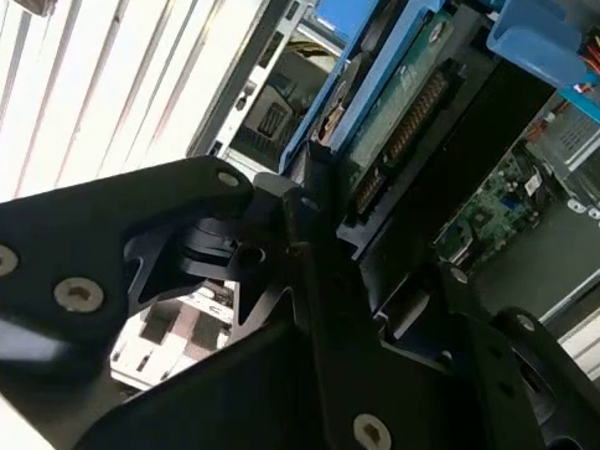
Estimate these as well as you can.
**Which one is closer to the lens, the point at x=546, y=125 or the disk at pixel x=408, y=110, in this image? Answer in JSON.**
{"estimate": "disk at pixel x=408, y=110"}

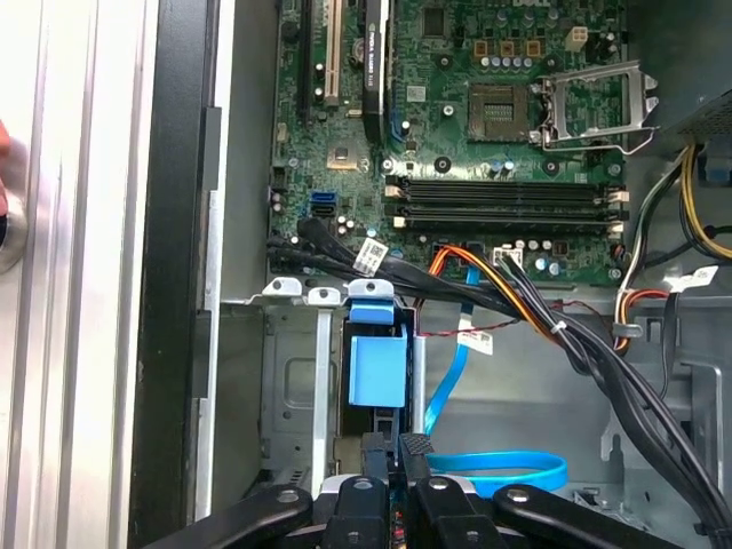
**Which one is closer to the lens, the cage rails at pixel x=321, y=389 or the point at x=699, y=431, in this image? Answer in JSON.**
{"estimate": "cage rails at pixel x=321, y=389"}

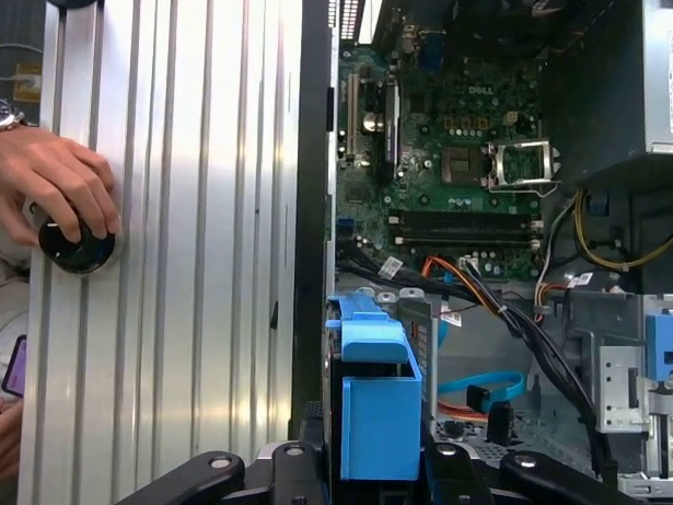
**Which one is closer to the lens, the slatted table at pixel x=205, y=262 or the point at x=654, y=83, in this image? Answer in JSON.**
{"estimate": "point at x=654, y=83"}

